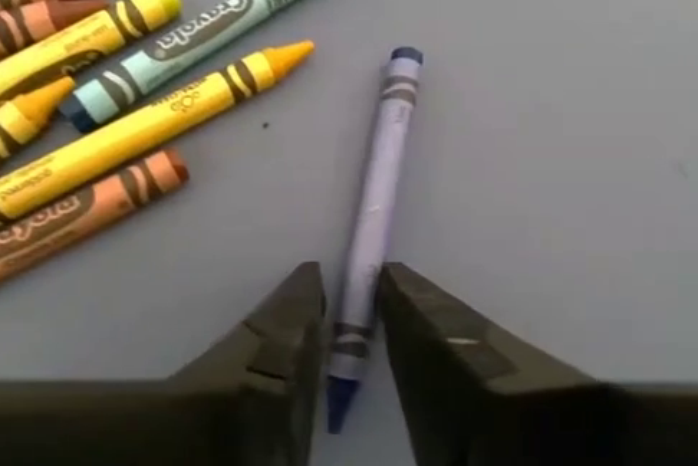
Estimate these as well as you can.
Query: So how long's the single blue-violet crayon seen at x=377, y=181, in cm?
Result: Approximately 9.2 centimeters
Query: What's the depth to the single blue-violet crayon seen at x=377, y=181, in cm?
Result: Approximately 10.9 centimeters
